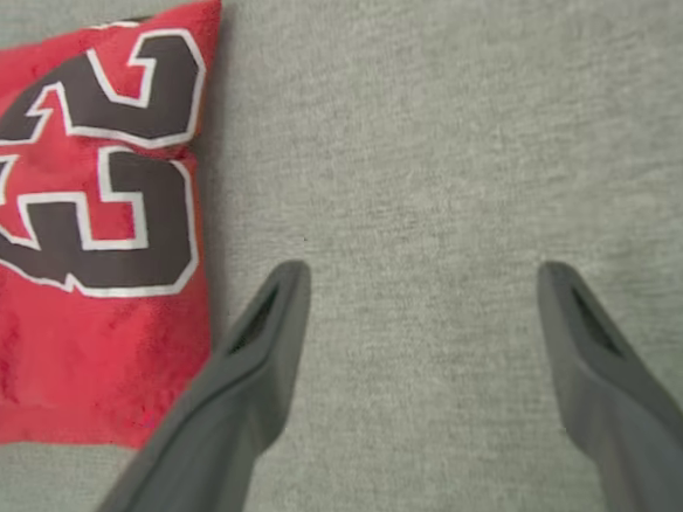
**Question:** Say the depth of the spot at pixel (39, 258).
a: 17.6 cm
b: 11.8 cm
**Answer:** a

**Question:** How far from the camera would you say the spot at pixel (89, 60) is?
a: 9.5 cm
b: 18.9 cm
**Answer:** b

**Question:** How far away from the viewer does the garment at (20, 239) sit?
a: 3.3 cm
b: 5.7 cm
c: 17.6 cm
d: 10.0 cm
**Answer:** c

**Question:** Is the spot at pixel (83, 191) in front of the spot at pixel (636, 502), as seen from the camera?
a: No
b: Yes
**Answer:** a

